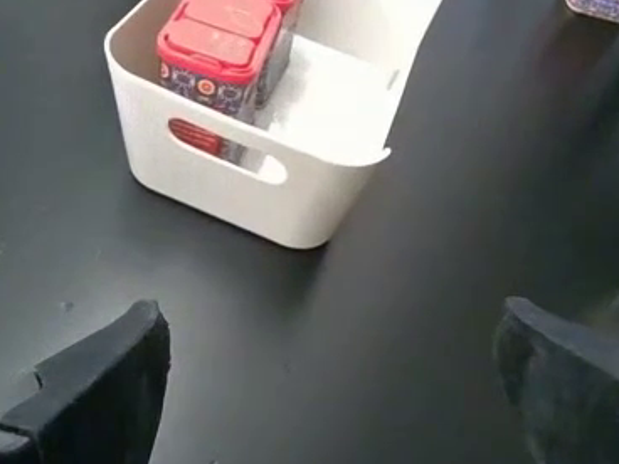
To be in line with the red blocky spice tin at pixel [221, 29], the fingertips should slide four centimetres to the left.
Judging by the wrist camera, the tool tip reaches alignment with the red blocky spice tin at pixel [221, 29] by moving up.
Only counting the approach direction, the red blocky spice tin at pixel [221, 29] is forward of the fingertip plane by eighteen centimetres.
